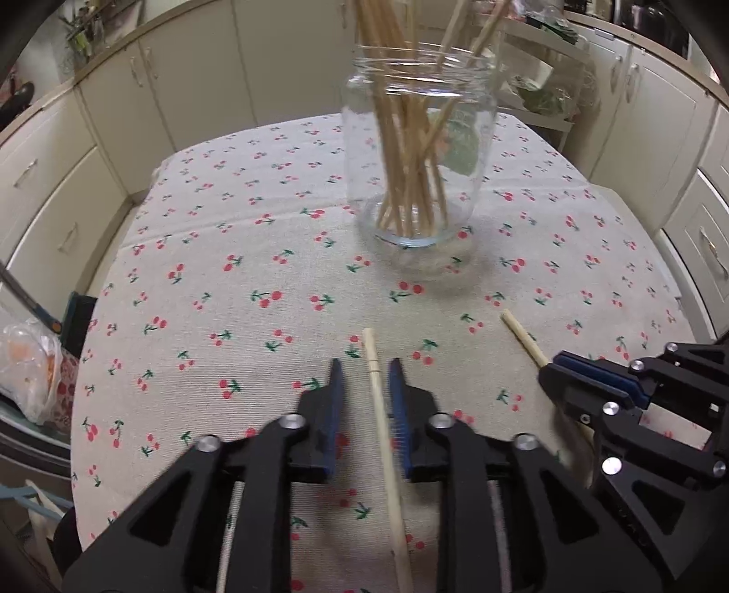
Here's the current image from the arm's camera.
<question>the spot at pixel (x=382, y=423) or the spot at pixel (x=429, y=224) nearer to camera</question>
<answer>Of the spot at pixel (x=382, y=423) and the spot at pixel (x=429, y=224), the lower depth value goes to the spot at pixel (x=382, y=423).</answer>
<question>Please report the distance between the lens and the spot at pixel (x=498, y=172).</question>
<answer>The distance between the lens and the spot at pixel (x=498, y=172) is 22.8 centimetres.</answer>
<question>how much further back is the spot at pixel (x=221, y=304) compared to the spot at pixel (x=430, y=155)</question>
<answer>The difference in camera distance, the spot at pixel (x=221, y=304) minus the spot at pixel (x=430, y=155), is 2.7 centimetres.</answer>
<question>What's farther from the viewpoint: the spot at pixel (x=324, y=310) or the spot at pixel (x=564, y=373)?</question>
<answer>Of the spot at pixel (x=324, y=310) and the spot at pixel (x=564, y=373), the one with the larger depth is the spot at pixel (x=324, y=310).</answer>
